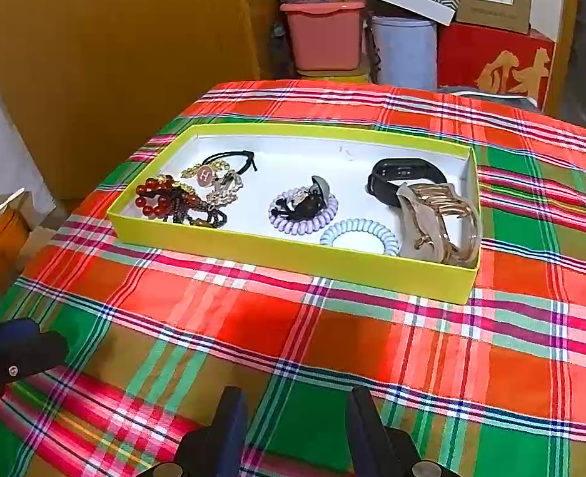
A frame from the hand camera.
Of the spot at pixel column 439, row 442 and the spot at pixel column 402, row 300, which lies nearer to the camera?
The spot at pixel column 439, row 442 is nearer the lens.
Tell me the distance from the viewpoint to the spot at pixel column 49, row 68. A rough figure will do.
Its depth is about 32 inches.
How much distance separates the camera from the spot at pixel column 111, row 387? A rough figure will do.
Roughly 8 inches.
